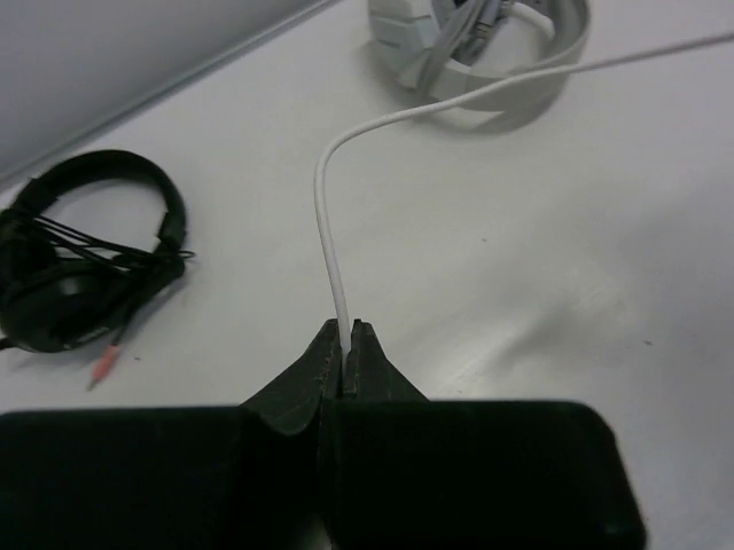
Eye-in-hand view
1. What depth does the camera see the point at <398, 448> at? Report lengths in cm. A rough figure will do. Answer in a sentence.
The camera sees the point at <398, 448> at a depth of 3 cm.
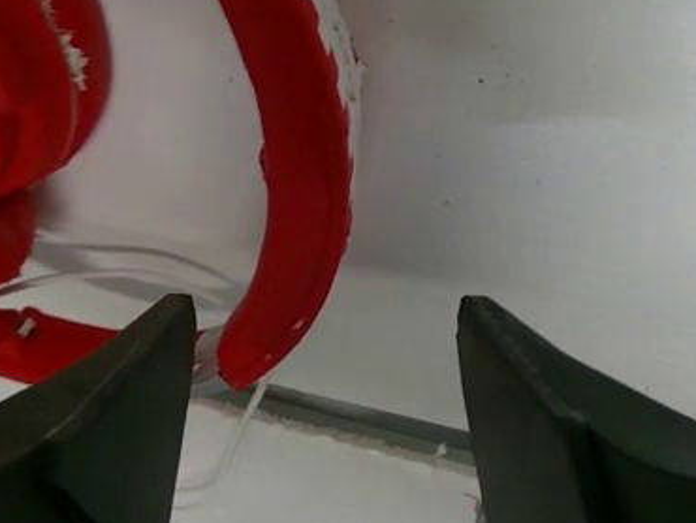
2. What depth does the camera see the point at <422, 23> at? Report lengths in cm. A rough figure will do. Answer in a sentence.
The camera sees the point at <422, 23> at a depth of 17 cm.
